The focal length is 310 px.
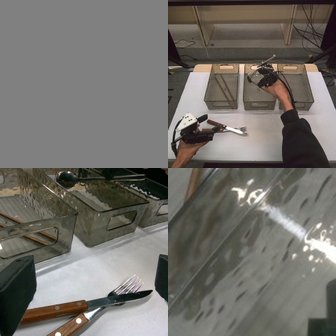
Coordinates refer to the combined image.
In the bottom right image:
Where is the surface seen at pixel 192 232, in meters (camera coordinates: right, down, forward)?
(-0.032, -0.011, 0.187)

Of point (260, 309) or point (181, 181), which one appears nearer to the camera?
point (260, 309)

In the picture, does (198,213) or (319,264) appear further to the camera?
(319,264)

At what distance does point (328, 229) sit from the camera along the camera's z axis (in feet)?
0.735

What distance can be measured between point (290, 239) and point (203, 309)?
7.4 cm

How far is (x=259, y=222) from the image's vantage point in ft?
0.565

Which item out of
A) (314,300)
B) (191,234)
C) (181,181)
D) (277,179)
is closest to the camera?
(277,179)

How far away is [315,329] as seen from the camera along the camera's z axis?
8.1cm

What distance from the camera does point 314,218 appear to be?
22.3 cm

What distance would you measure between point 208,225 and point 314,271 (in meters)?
0.078

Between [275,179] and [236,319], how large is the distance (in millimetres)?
102

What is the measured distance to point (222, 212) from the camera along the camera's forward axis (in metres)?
0.197

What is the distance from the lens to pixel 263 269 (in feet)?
0.679

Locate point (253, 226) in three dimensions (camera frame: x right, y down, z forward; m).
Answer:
(0.002, -0.013, 0.171)

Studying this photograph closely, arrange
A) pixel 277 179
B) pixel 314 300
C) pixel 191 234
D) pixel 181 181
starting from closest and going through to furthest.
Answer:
pixel 277 179 → pixel 191 234 → pixel 314 300 → pixel 181 181

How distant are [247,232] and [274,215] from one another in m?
0.021

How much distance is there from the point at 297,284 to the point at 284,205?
63mm

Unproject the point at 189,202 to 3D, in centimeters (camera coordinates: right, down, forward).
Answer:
(-3.1, -2.5, 17.6)

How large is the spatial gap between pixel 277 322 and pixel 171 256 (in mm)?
82

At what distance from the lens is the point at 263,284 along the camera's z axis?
0.219 m

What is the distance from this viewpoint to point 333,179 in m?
0.214

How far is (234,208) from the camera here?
8.03 inches

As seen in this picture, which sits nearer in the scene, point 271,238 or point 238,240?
point 238,240
